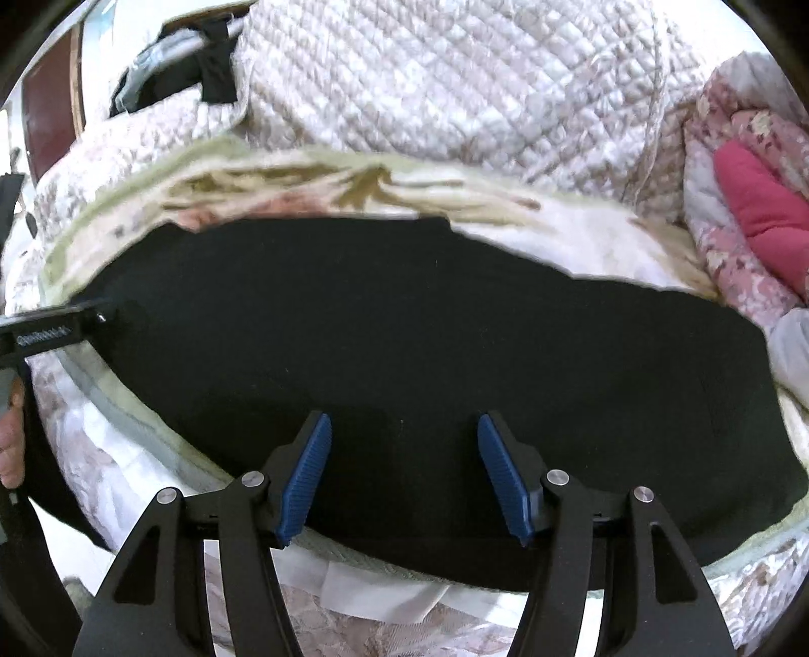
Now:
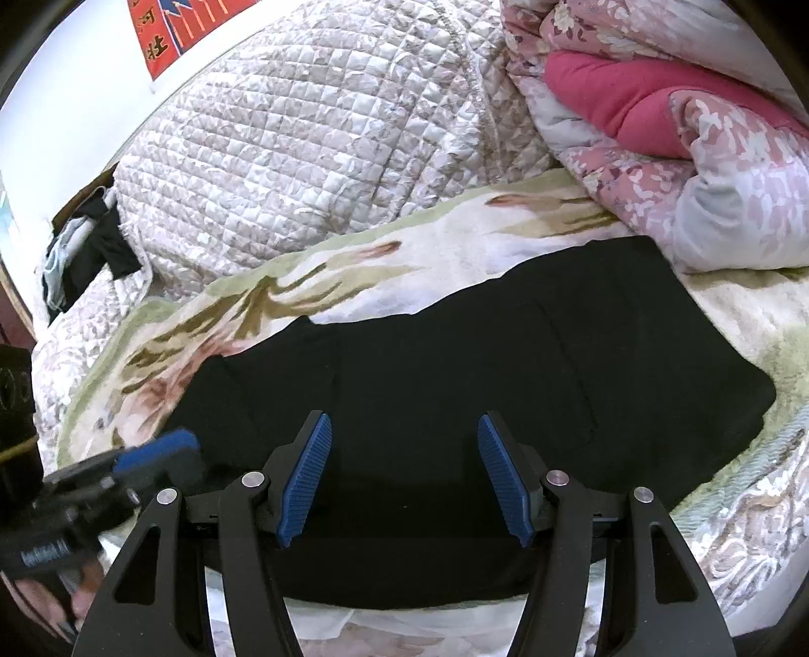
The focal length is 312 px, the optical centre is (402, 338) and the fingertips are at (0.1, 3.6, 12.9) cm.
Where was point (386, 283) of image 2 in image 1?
[534, 233]
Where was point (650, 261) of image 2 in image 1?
[761, 346]
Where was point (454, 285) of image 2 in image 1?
[600, 272]
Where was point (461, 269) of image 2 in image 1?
[606, 261]
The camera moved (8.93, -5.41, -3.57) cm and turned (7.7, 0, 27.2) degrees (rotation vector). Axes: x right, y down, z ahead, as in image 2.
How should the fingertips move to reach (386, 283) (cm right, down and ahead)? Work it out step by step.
In image 1: (534, 233)
Lens distortion: too large to triangulate
Estimated depth ≈ 30.4 cm
Right of the camera = (x - centre x) * depth / focal length = (386 - 402) * 30.4 / 312 = -1.6 cm
Down from the camera = (y - centre y) * depth / focal length = (283 - 338) * 30.4 / 312 = -5.4 cm
Offset = (right, down, depth) - fingertips = (-1.6, -5.4, 30.4) - (0.1, 3.6, 12.9) = (-1.7, -9.0, 17.5) cm
Between the fingers? no
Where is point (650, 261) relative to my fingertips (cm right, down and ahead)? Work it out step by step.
In image 1: (761, 346)
Lens distortion: too large to triangulate
Estimated depth ≈ 15.3 cm
Right of the camera ≈ 16.5 cm
Down from the camera ≈ -5.2 cm
Offset = (right, down, depth) - fingertips = (16.5, -5.2, 15.3) - (0.1, 3.6, 12.9) = (16.4, -8.8, 2.4) cm
Between the fingers? no
